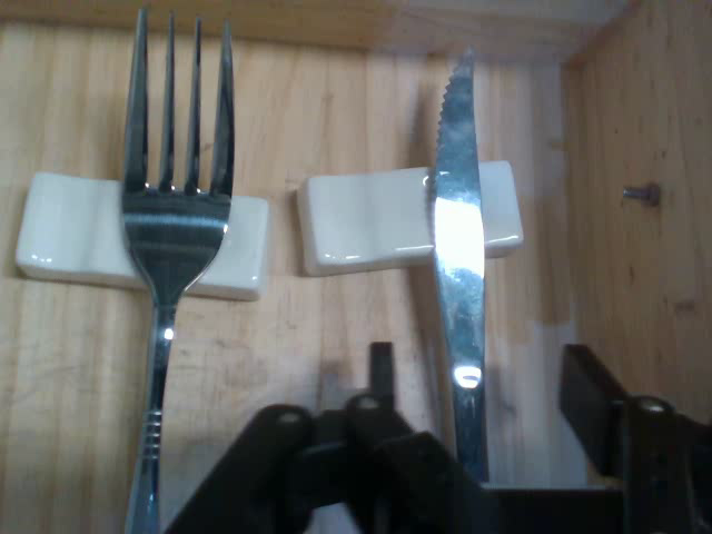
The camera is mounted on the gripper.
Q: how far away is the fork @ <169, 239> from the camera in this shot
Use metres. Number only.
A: 0.208
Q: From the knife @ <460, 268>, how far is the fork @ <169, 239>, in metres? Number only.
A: 0.095
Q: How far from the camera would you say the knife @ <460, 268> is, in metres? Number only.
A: 0.228
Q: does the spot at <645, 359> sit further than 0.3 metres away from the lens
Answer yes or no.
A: no
